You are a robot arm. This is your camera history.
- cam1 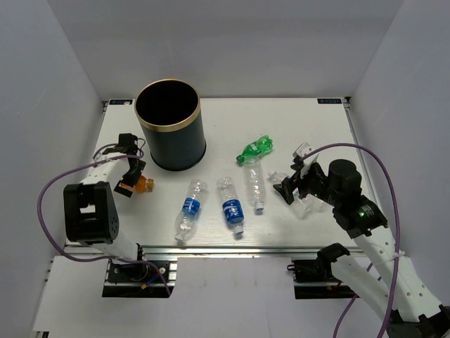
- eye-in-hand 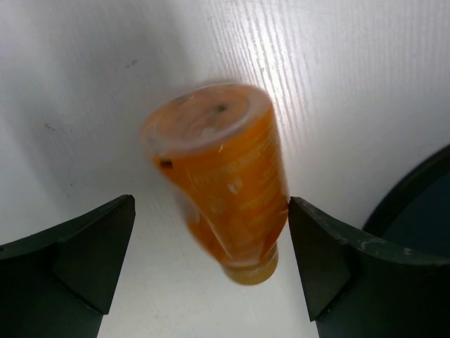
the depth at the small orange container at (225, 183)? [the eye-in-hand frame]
about 0.113 meters

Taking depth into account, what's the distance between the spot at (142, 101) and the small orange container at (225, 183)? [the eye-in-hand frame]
about 0.083 meters

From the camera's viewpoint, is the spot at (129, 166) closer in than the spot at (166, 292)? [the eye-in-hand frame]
yep

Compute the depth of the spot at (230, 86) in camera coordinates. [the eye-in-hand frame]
about 0.154 meters

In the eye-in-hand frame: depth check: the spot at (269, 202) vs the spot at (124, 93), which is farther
the spot at (124, 93)

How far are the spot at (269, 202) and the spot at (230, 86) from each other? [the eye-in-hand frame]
about 0.069 meters

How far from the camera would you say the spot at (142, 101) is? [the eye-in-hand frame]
about 0.163 meters

